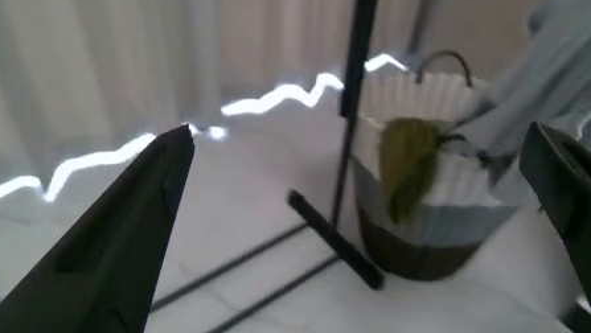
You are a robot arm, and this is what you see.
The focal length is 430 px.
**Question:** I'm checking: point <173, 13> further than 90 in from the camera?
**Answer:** No.

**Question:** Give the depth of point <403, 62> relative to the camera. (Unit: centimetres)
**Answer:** Approx. 205.7 cm.

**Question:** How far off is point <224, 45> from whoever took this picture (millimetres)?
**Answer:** Approx. 1492 mm.

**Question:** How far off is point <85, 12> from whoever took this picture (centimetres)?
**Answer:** Approx. 116.5 cm.

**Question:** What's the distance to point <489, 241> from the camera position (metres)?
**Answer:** Approx. 1.267 m.

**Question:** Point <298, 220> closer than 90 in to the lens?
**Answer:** Yes.

